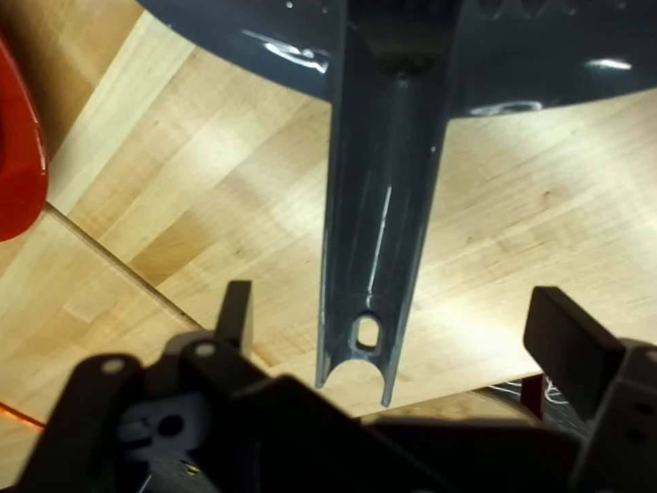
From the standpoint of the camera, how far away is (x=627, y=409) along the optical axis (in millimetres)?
93

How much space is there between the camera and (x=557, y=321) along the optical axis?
0.146m

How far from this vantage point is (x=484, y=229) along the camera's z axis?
0.243m

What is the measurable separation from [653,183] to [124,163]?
0.257 m

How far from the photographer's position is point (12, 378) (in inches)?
22.26

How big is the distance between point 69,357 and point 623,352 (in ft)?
1.606

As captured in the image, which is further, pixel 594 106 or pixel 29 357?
pixel 29 357

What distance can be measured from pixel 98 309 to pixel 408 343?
25.4cm

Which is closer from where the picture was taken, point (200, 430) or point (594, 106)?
point (200, 430)

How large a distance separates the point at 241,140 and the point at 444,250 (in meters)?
0.116

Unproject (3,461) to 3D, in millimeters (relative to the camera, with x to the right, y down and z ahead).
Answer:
(-568, 376, 848)

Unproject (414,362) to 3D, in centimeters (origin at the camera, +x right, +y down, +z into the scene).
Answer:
(5.5, 7.5, 32.6)

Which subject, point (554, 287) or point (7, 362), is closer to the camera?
point (554, 287)

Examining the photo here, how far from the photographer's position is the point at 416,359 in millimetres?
323

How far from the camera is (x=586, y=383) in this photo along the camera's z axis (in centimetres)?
13.2

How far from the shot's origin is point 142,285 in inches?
14.28

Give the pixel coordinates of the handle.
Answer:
(378, 205)

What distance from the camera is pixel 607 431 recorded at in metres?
0.086
